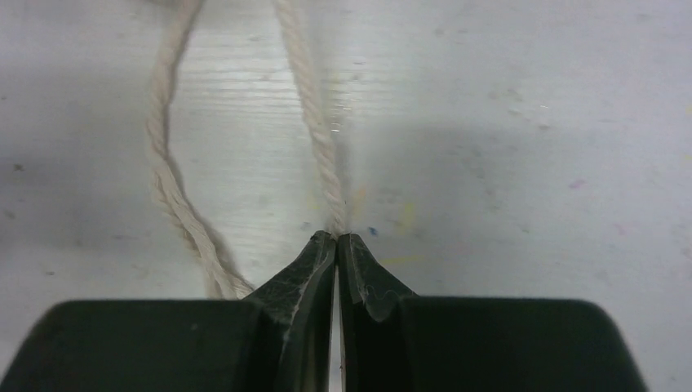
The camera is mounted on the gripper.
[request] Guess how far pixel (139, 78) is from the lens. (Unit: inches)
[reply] 5.8
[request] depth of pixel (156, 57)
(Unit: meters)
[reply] 0.146
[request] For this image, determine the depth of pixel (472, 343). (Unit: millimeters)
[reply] 31
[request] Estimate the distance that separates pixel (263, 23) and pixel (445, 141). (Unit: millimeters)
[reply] 88
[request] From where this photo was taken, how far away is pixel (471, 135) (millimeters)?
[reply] 145
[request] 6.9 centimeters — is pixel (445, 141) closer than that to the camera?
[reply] No.
